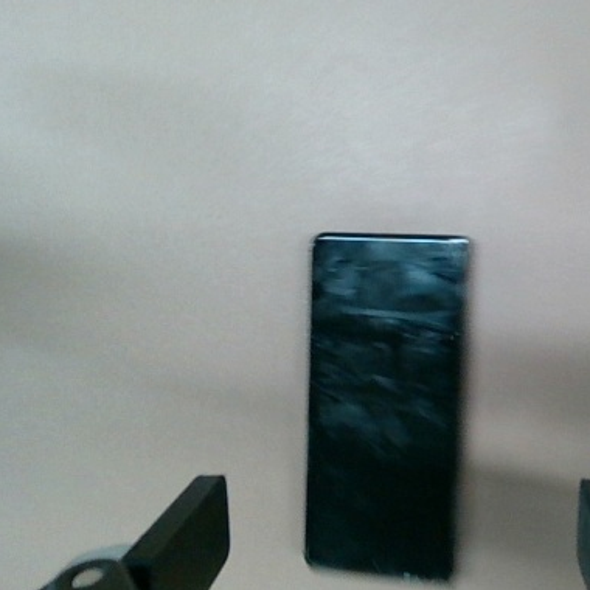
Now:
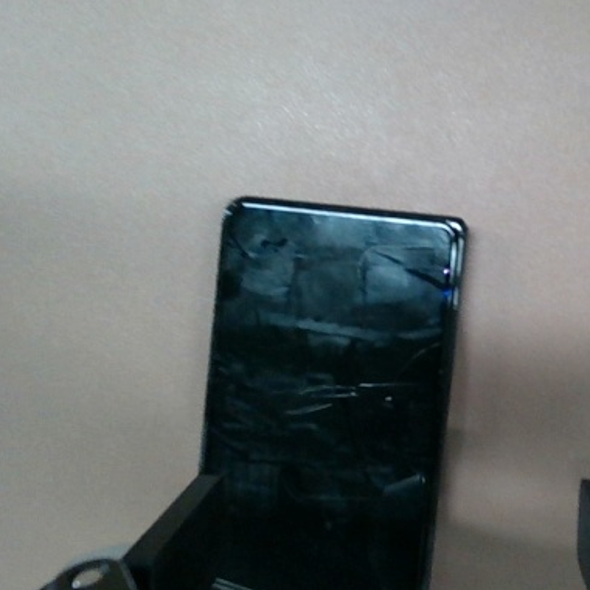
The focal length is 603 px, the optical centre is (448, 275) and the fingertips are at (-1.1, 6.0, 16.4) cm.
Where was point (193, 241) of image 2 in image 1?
[292, 263]
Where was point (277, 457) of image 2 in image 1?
[356, 399]
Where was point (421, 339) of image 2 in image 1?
[443, 316]
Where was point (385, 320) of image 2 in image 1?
[422, 307]
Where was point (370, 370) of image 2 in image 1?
[410, 338]
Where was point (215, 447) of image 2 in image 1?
[315, 398]
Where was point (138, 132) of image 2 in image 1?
[252, 196]
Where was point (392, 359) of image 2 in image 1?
[428, 334]
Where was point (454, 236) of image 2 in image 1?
[462, 247]
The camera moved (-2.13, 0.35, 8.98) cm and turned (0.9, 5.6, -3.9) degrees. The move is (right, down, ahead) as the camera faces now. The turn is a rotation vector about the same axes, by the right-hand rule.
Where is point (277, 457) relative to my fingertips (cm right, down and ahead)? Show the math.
Same point in image 1: (356, 399)
Lens distortion: small
Without the rotation = (356, 399) rotated by (-0.9, -5.6, 3.9) degrees = (285, 403)
Disparity in y = 403 - 457 = -54 px
Pixels from centre = 403 - 275 = 128 px
Depth = (focal length × move down - pixels from centre × move ahead) / disparity = (603 × 0.35 - 128 × 8.98) / (-54) = (211.05 - 1149.44) / (-54) = -938.39 / (-54) = 17.4 cm
Right of the camera = (x - centre x) × depth / focal length = (277 - 448) × 17.4 / 603 = -4.9 cm
Down from the camera = (y - centre y) × depth / focal length = (457 - 275) × 17.4 / 603 = 5.3 cm
Offset = (right, down, depth) - fingertips = (-4.9, 5.3, 17.4) - (-1.1, 6.0, 16.4) = (-3.8, -0.7, 1.0) cm
Between the fingers? maybe
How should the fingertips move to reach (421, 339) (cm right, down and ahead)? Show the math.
Same point in image 1: (443, 316)
Lens distortion: small
Without the rotation = (443, 316) rotated by (-0.9, -5.6, 3.9) degrees = (381, 323)
Disparity in x = 381 - 421 = -40 px
Pixels from centre = 381 - 448 = -67 px
Depth = (focal length × move right - pixels from centre × move ahead) / disparity = (603 × (-2.13) - (-67) × 8.98) / (-40) = (-1284.39 - (-601.66)) / (-40) = -682.73 / (-40) = 17.1 cm
Right of the camera = (x - centre x) × depth / focal length = (421 - 448) × 17.1 / 603 = -0.8 cm
Down from the camera = (y - centre y) × depth / focal length = (339 - 275) × 17.1 / 603 = 1.8 cm
Offset = (right, down, depth) - fingertips = (-0.8, 1.8, 17.1) - (-1.1, 6.0, 16.4) = (0.3, -4.2, 0.7) cm
Between the fingers? no
